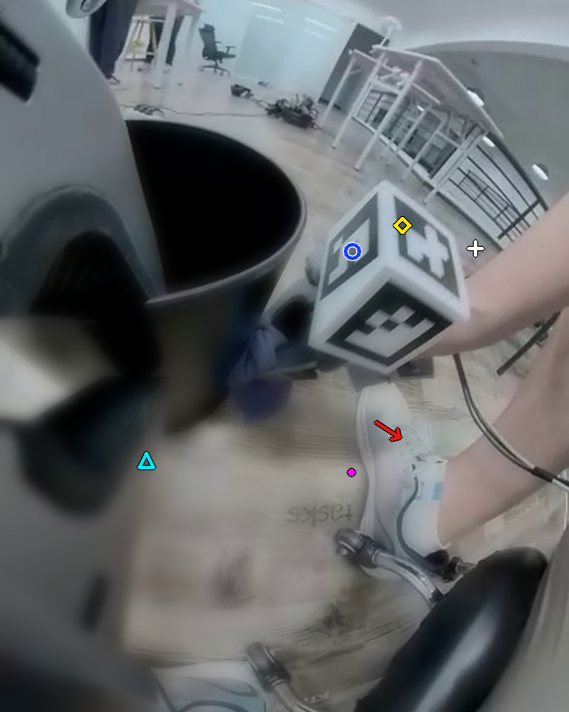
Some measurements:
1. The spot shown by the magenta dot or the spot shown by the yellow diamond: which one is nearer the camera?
The spot shown by the yellow diamond is closest.
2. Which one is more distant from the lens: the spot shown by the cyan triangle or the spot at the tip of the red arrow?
I think the spot at the tip of the red arrow.
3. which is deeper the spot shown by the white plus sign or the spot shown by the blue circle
The farther one is the spot shown by the white plus sign.
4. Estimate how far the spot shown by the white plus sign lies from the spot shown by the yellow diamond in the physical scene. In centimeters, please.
Straight line: 213.8 centimetres.
